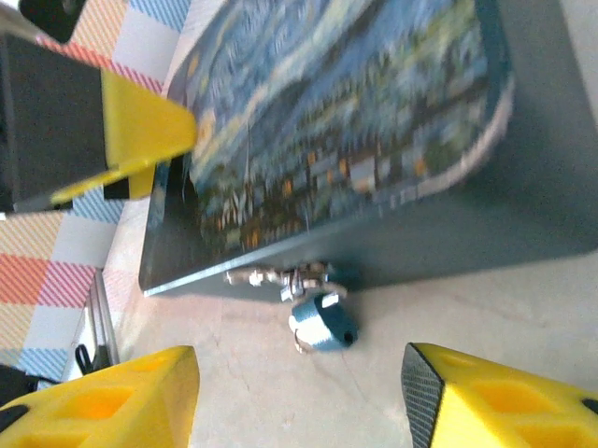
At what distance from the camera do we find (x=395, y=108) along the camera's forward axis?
72 millimetres

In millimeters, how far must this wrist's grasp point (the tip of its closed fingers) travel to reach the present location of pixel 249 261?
31

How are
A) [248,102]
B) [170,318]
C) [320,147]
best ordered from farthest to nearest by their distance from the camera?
[170,318] → [248,102] → [320,147]

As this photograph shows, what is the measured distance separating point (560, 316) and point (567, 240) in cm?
2.6

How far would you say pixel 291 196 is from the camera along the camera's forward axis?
0.308ft

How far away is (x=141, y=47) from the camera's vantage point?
59.1 cm

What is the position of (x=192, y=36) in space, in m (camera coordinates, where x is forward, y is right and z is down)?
(0.500, -0.141, -0.259)

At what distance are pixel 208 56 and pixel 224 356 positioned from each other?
0.598ft

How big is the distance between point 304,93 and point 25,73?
0.098 metres

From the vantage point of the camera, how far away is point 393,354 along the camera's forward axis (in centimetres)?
14.4

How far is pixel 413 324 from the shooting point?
0.140 metres

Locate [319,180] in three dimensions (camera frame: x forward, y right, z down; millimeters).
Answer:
(86, 6, -10)

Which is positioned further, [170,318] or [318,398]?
[170,318]

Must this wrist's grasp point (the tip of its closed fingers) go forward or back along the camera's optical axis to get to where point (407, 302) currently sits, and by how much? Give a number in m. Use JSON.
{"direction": "forward", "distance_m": 0.052}

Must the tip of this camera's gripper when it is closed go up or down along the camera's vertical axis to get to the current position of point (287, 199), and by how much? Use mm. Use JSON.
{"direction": "up", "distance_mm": 42}

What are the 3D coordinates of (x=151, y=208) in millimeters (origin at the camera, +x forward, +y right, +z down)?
(185, -72, -8)

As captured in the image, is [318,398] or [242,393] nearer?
[318,398]

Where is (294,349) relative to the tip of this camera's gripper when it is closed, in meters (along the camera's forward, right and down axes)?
(0.097, -0.001, 0.029)

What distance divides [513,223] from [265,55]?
0.089 metres

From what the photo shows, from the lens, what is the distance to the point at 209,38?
166 mm

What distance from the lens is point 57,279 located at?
0.638 m

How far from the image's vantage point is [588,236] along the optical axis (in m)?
0.094

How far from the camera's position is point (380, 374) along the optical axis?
14.6 centimetres

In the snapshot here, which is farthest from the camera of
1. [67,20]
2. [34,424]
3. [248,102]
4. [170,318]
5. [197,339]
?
[170,318]

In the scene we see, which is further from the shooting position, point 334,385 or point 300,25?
point 334,385

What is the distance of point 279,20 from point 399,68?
6.1 cm

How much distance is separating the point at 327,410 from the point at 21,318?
2.225ft
